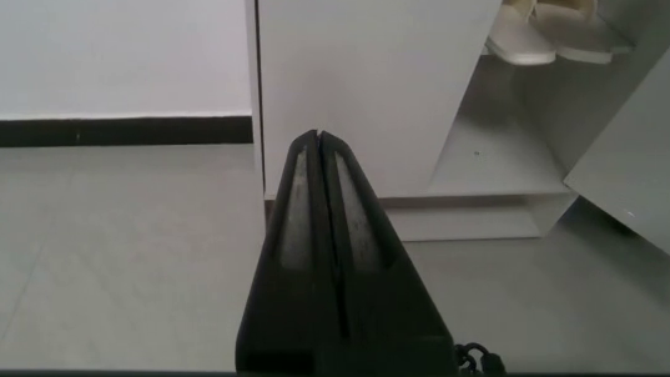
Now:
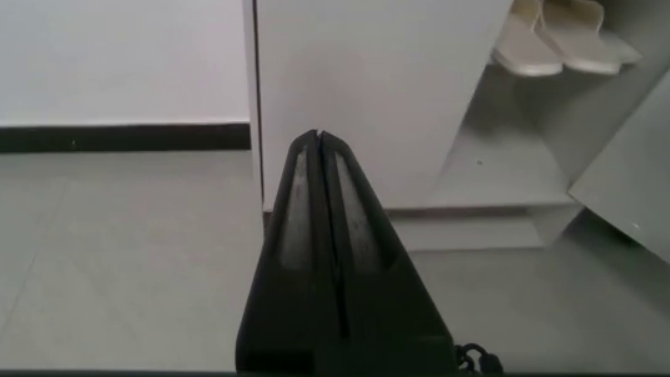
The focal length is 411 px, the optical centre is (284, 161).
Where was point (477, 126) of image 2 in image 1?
[473, 117]
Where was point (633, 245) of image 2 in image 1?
[629, 234]
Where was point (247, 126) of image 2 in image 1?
[249, 120]
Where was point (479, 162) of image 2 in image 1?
[476, 153]
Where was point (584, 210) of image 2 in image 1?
[579, 199]
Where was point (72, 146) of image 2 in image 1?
[76, 140]
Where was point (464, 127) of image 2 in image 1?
[460, 119]
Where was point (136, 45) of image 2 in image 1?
[139, 39]
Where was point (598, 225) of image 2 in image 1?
[593, 214]
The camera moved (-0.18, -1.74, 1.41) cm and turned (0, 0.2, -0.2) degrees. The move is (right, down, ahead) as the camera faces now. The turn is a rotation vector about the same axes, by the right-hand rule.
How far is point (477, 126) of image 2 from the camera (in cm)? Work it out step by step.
Same point in image 1: (473, 117)
Lens distortion: small
With the camera's turn undone = (473, 117) rotated by (0, -0.2, 0.2) degrees = (471, 118)
Disparity in y = 118 - 126 = -8 px, too small to triangulate
Depth: about 83.2 cm
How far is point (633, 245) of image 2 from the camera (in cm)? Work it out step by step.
Same point in image 1: (629, 234)
Lens distortion: too large to triangulate
Depth: about 85.4 cm
